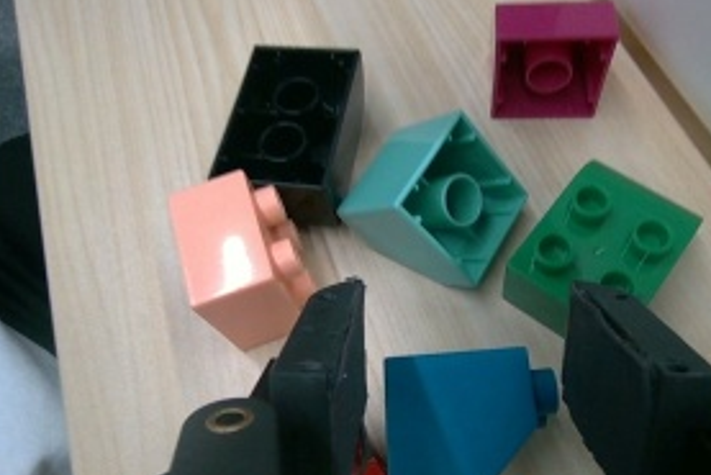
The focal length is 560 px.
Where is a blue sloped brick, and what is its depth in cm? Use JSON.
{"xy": [458, 430], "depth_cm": 10.5}
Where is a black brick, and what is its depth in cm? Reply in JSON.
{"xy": [293, 106], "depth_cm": 16.1}
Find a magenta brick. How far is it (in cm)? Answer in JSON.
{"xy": [555, 57], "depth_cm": 15.1}
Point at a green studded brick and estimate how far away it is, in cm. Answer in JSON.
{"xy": [601, 242], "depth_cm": 13.2}
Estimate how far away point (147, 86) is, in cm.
19.0
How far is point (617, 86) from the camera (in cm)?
17.4
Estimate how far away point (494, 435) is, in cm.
10.4
